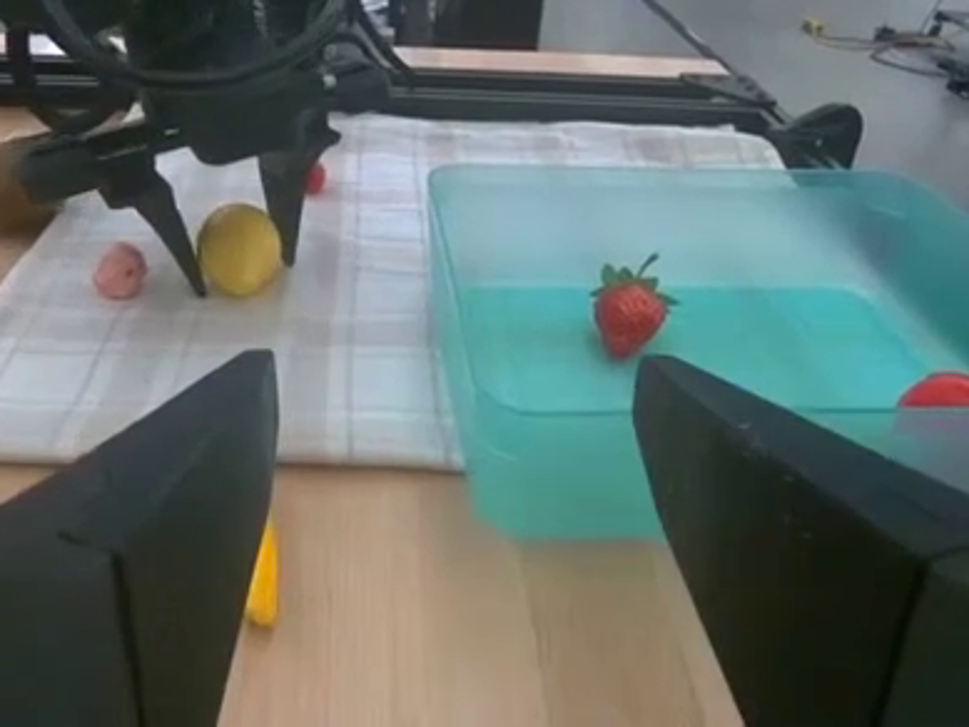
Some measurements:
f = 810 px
Q: How far does the strawberry seen at (x=628, y=307) sit to either side of the jaws? Use a full sentence.
A: With respect to the gripper tips, the lateral displacement of the strawberry seen at (x=628, y=307) is 10.8 centimetres right.
Q: Tell me how much farther the gripper must advance to line up with the strawberry seen at (x=628, y=307). Use a full sentence.
A: For the fingertips to be even with the strawberry seen at (x=628, y=307), the arm must advance 25.0 centimetres.
